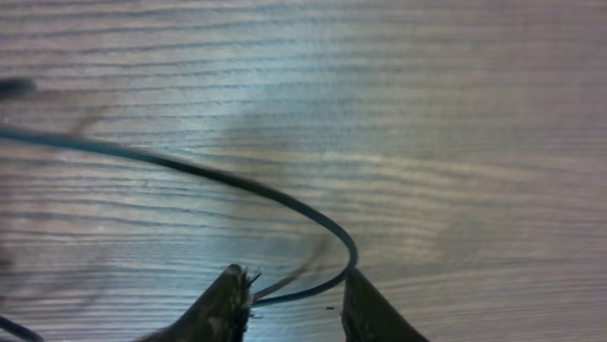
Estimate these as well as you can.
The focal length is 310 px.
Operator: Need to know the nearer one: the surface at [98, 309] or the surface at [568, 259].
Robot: The surface at [98, 309].
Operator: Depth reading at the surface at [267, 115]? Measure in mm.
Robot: About 185 millimetres.
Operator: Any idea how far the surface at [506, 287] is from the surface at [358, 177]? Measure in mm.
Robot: About 138 millimetres.
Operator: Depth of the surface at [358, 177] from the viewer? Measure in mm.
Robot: About 196 millimetres.
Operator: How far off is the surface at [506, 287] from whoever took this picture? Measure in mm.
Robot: About 218 millimetres.
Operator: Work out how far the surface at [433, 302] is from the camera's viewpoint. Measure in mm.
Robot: About 212 millimetres.
